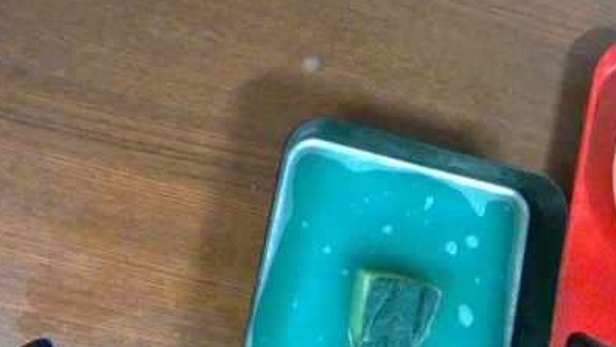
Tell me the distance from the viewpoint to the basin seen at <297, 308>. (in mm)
About 310 millimeters.
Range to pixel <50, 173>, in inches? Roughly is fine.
It's about 12 inches away.
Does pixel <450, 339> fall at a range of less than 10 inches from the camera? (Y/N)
N
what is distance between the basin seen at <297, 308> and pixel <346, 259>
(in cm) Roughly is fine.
~4 centimeters
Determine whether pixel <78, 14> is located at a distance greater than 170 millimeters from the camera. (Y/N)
Y
